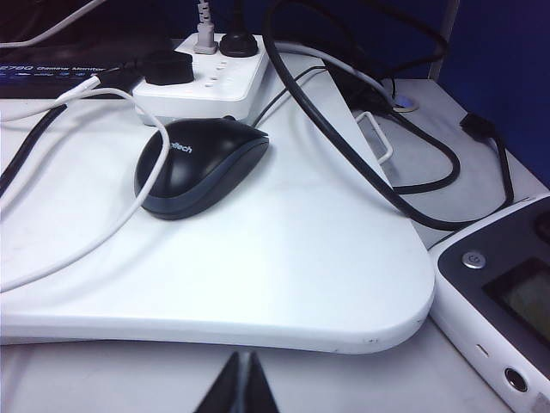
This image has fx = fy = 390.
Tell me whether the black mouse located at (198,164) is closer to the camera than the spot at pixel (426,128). yes
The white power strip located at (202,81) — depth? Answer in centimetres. 34.1
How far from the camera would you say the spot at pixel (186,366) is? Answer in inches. 8.1
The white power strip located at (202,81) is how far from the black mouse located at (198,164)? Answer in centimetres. 13.5
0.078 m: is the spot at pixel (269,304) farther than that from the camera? yes
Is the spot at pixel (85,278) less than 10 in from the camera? yes
